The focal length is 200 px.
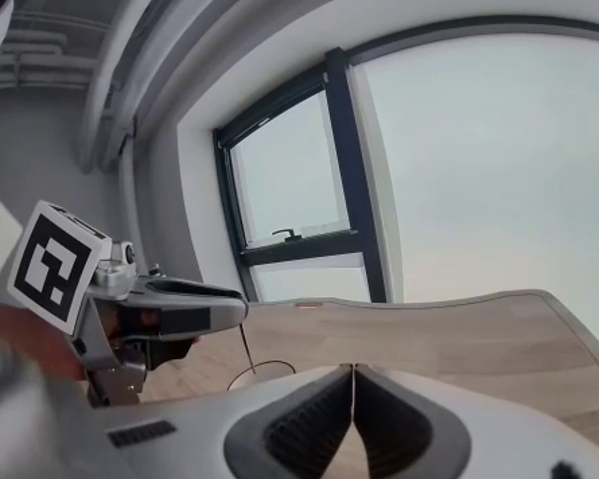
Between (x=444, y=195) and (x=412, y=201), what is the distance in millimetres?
138

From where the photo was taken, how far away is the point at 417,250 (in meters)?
0.783

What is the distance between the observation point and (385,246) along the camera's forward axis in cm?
82.9

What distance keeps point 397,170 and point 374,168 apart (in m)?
0.100

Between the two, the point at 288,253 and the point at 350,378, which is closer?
the point at 350,378

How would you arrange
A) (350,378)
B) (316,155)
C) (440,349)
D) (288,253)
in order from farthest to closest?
(288,253) > (316,155) > (440,349) > (350,378)

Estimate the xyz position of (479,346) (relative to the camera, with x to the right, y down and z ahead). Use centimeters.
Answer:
(28.2, 17.0, 21.3)

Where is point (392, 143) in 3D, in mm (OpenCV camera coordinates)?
(382, -433, 791)

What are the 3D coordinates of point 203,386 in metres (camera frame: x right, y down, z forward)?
(-0.203, 0.277, 0.338)

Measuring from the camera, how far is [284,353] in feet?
1.297

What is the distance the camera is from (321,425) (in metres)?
0.069

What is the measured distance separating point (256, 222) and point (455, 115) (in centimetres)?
121.9

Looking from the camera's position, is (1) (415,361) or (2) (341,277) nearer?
(1) (415,361)

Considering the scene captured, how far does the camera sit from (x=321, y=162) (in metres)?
1.006

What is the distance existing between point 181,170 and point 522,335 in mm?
1581

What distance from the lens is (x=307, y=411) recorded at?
2.55 inches

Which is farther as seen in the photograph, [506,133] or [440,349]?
[506,133]

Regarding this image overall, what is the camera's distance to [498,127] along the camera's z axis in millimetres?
507

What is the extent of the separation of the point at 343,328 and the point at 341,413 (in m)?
0.374

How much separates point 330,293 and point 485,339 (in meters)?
0.871

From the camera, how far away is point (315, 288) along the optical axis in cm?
112.9

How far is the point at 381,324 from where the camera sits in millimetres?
394

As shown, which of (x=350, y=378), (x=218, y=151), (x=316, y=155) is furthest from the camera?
(x=218, y=151)
